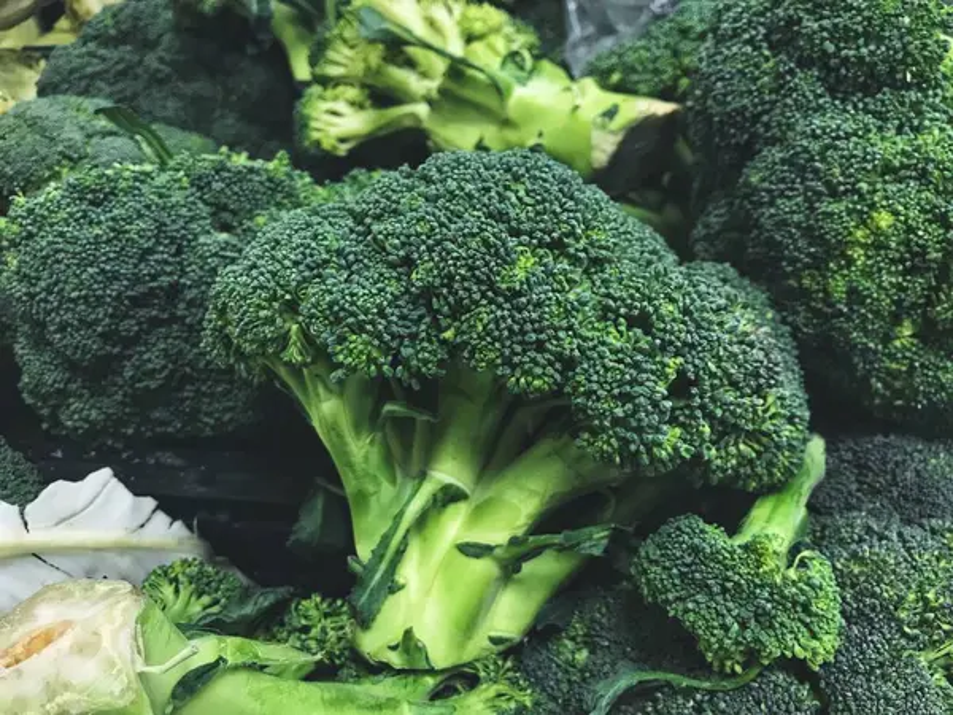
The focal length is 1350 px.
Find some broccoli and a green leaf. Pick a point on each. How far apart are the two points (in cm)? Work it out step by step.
Broccoli: at (502, 383), depth: about 34.9 cm
Green leaf: at (245, 612), depth: about 36.9 cm
Offset across the image: about 9.4 cm
Depth offset = 36.9 - 34.9 = 2.0 cm
Distance = sqrt(offset across the image^2 + depth offset^2) = sqrt(9.4^2 + 2.0^2) = 9.6 cm
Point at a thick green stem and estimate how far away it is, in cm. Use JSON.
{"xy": [787, 502], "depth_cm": 36.9}
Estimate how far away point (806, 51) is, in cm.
39.4
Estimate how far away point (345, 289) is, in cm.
34.8
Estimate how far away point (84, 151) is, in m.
0.418
